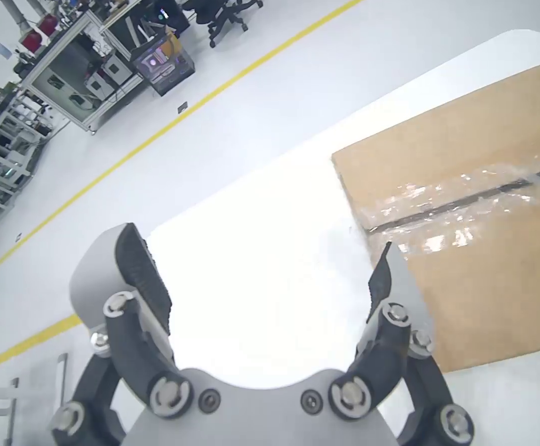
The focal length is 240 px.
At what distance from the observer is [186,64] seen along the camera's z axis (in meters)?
2.433

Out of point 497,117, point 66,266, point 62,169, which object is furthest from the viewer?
point 62,169

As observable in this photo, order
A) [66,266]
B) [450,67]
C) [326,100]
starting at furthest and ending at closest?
[66,266] → [326,100] → [450,67]

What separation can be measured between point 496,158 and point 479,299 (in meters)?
0.133

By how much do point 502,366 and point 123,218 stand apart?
2157 millimetres

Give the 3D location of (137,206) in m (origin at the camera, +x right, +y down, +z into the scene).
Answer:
(-1.043, -0.132, 1.841)

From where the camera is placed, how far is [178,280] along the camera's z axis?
0.531 meters

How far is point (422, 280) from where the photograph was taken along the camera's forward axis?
198 millimetres

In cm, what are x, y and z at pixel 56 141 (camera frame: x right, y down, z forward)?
(-352.9, -136.4, 372.2)

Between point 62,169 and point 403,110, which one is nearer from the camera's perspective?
point 403,110

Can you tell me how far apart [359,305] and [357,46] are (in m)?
1.854

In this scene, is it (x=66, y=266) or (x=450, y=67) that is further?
(x=66, y=266)

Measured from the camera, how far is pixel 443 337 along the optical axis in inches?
6.91

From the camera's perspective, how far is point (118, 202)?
198.7 centimetres

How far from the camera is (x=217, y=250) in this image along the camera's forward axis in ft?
1.703

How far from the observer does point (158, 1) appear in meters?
3.021

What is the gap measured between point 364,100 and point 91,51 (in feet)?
11.205

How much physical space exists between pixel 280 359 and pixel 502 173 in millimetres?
361

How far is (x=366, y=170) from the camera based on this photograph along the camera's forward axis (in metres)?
0.270

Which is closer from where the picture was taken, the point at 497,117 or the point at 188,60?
the point at 497,117

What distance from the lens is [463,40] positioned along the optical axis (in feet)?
4.173

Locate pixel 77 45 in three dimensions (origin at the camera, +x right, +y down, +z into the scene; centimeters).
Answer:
(-231.8, -214.9, 268.2)

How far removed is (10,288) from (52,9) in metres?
3.346
